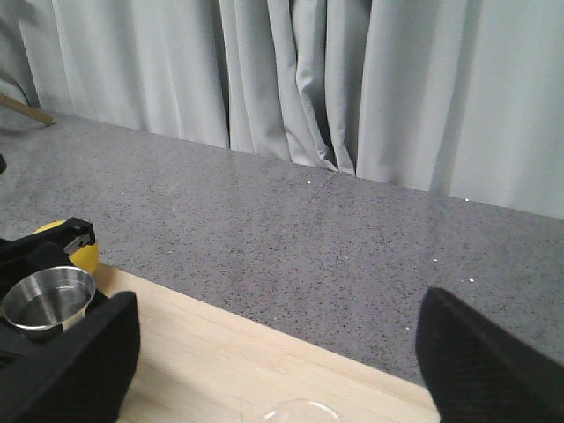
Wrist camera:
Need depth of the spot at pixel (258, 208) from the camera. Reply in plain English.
I'd say 57.6 centimeters.
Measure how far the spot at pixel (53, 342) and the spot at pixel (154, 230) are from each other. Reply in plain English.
Close to 46.8 centimeters.
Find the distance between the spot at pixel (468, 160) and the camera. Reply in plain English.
The camera is 58.1 centimeters from the spot at pixel (468, 160).
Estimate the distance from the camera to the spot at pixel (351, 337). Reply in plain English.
It's about 38.4 centimeters away.
